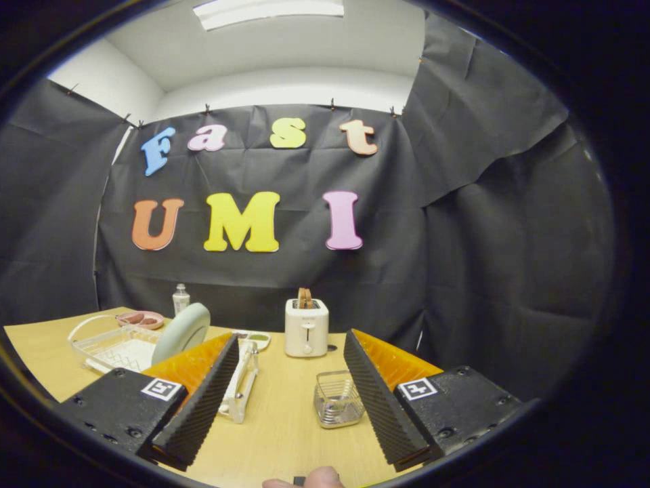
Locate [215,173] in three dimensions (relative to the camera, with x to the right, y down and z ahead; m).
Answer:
(-0.526, -0.405, 0.927)

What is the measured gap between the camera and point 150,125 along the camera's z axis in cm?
89.1

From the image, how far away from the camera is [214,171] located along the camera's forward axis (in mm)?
927

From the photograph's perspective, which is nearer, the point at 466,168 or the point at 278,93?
the point at 466,168

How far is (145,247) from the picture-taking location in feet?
2.638

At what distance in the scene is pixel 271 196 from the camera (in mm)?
966

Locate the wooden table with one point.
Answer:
[282, 427]

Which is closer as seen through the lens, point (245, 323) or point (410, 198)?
point (245, 323)

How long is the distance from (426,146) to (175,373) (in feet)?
3.890

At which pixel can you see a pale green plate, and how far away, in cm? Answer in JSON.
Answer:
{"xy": [183, 331], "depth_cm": 27.4}

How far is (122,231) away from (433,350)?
1.688 meters

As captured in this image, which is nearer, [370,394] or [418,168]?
[370,394]

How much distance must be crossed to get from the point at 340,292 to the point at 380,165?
74.8 centimetres

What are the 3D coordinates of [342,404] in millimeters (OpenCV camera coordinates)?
(37, 263, 230)

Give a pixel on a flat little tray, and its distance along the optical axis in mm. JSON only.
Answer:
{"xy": [256, 337], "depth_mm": 664}

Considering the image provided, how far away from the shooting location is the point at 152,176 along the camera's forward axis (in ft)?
2.821

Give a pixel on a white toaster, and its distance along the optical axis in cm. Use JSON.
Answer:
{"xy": [307, 329], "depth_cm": 55.4}

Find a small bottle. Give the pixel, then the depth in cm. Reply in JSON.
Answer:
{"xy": [181, 298], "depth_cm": 59.9}

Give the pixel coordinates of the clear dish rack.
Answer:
[111,347]

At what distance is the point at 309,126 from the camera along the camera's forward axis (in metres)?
1.050

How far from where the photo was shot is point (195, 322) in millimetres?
316

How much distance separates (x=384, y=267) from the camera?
39.09 inches

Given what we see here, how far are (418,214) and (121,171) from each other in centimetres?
173.1
